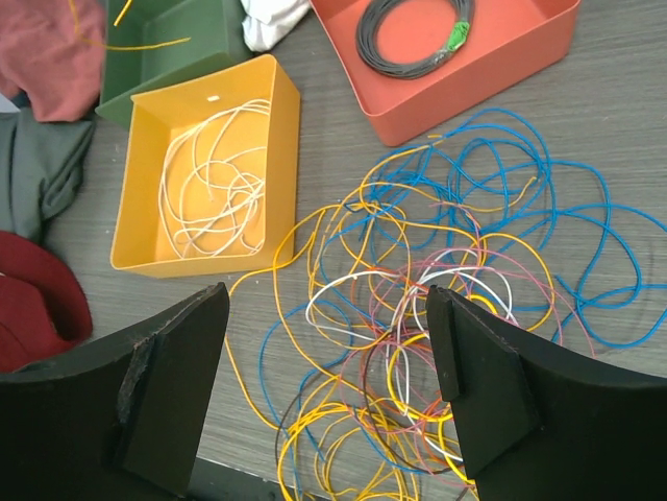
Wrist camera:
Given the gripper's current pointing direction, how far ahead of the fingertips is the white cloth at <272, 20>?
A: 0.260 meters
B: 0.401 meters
B: 0.401 meters
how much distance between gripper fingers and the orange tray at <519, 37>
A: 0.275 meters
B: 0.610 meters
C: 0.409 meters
A: 0.275 meters
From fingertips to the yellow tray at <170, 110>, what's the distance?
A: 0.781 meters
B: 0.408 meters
B: 0.408 meters
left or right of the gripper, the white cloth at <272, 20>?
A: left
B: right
A: left
